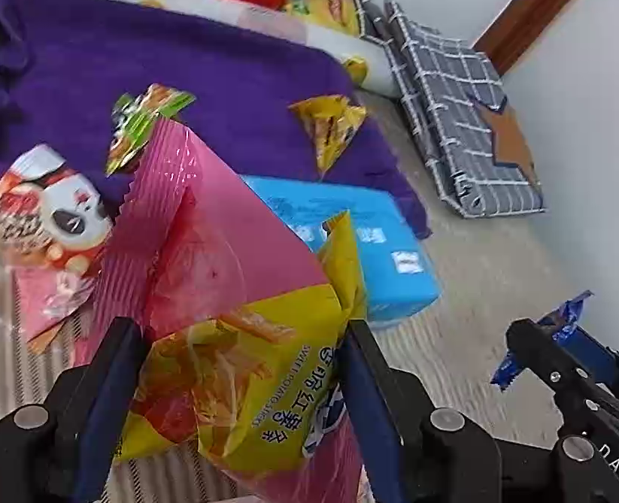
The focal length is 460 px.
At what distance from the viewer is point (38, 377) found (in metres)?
0.184

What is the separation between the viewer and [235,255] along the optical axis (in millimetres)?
106

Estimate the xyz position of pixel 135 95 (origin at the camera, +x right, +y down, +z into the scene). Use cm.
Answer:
(-13.2, -11.9, 32.1)

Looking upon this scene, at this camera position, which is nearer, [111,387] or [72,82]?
[111,387]

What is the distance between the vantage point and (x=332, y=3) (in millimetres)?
547

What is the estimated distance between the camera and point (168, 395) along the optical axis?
0.369 ft

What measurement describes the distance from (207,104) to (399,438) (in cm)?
33.9

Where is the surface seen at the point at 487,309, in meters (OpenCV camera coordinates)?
(0.174, 0.058, 0.425)

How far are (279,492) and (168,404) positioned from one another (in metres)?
0.041

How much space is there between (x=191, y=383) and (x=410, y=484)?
0.062 metres

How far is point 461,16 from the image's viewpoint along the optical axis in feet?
2.282

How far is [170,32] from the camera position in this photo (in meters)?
0.366

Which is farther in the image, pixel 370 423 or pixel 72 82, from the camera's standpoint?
pixel 72 82

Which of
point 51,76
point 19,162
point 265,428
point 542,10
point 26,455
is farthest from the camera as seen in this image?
point 542,10

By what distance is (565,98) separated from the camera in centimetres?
66.8

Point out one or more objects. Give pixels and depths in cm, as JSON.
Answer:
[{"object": "yellow packet", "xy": [253, 376], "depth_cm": 10.3}, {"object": "green packet", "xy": [139, 121], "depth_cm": 24.6}, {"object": "yellow triangle", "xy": [332, 128], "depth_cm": 36.8}, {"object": "pink packet", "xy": [207, 227], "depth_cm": 10.8}]

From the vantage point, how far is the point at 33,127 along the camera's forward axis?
25.2cm

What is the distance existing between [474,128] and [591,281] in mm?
320
